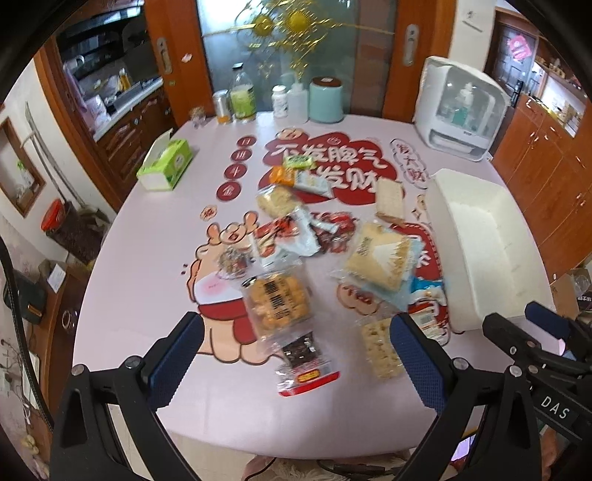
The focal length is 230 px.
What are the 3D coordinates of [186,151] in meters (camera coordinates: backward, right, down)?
(-0.483, -0.269, -0.248)

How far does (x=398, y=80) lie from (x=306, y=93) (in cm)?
31.3

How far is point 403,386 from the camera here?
251 mm

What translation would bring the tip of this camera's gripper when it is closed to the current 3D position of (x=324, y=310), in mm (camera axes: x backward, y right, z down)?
(-186, 43, 51)

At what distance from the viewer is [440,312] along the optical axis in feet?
0.998

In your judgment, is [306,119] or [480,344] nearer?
[480,344]

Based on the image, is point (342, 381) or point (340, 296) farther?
point (340, 296)

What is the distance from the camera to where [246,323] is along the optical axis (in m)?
0.309

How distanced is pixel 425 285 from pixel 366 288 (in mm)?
99

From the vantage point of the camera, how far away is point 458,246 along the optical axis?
0.280m

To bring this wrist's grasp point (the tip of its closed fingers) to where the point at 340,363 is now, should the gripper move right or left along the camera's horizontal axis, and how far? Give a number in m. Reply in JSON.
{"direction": "right", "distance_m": 0.062}

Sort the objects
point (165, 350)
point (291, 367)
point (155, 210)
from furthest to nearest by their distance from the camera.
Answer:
1. point (155, 210)
2. point (291, 367)
3. point (165, 350)

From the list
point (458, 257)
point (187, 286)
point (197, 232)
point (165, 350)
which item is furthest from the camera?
point (197, 232)

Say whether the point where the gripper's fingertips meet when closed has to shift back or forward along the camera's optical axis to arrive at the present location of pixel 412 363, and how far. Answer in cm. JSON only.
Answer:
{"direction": "back", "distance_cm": 5.1}

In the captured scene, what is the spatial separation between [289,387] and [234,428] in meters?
0.101

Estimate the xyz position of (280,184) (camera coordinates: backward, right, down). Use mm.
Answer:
(-402, -25, -120)

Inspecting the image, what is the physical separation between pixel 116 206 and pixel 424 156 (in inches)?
60.04

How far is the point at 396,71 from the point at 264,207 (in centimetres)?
61.5

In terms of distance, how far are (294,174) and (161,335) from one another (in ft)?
1.197

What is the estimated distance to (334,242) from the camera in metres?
0.361

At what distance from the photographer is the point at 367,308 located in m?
0.316

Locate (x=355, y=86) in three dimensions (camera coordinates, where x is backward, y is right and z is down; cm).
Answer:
(-58.9, 20.3, -54.3)

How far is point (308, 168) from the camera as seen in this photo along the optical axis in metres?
0.468

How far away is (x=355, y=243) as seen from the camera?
0.339m

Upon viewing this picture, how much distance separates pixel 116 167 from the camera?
1001 millimetres

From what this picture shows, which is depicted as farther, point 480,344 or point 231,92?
point 231,92

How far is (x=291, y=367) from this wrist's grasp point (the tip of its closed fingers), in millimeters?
170
